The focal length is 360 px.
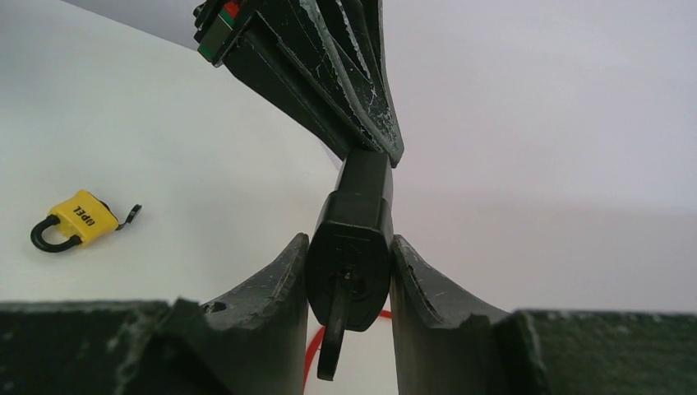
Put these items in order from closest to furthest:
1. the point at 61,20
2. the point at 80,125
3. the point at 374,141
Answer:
the point at 374,141, the point at 80,125, the point at 61,20

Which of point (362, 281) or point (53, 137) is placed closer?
point (362, 281)

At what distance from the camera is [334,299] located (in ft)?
0.395

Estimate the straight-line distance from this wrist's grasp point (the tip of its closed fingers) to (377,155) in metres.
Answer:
0.038

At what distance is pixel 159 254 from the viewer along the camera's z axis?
1.310ft

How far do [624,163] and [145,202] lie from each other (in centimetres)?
74.7

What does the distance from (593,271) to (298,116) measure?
0.685 m

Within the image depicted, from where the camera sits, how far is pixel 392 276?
12.7 cm

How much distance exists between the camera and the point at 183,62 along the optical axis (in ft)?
2.222

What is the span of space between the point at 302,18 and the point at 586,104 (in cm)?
67.5

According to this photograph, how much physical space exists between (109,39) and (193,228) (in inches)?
14.27

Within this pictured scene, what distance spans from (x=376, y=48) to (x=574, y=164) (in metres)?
0.623

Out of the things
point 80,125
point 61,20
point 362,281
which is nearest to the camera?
point 362,281

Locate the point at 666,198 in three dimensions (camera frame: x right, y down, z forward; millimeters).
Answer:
(520, 1, 578)

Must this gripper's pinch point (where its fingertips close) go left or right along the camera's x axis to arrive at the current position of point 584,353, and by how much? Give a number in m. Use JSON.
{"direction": "right", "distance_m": 0.022}

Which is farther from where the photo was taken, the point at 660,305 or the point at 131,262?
the point at 660,305

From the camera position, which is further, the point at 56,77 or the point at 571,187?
the point at 571,187

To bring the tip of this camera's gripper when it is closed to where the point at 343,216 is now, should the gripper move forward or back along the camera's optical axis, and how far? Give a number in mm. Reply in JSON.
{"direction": "back", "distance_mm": 30}

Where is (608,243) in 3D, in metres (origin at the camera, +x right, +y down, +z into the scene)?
(0.454, 0.081, 0.619)

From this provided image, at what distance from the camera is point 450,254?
75.8 cm

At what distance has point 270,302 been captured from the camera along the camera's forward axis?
79mm

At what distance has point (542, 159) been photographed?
0.666 meters

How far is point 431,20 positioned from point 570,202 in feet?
1.538

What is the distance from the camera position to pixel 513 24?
67.9 centimetres

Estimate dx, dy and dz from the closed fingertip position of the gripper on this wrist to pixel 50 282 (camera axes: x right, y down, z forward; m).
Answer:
(-0.265, 0.057, 0.159)

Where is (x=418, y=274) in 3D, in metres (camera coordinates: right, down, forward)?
(0.018, 0.021, 0.097)

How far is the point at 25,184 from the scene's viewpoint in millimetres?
343
